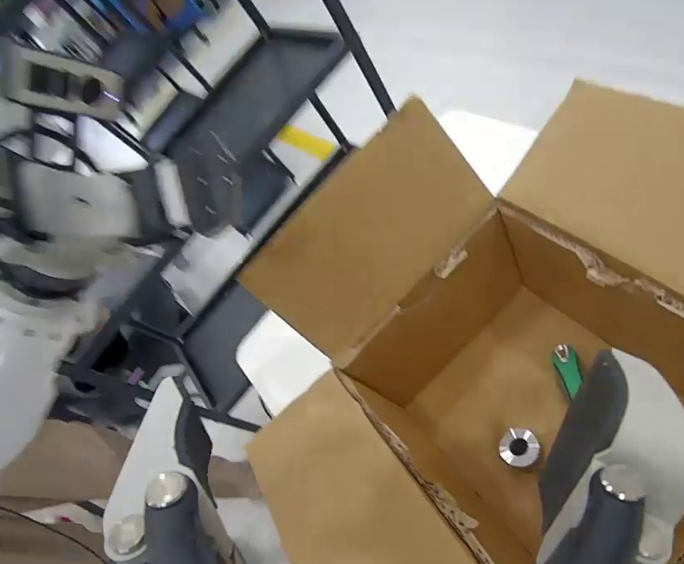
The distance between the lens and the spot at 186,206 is 257 mm.
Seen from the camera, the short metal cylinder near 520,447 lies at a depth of 359 mm.
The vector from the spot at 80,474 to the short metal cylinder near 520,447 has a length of 797 mm.
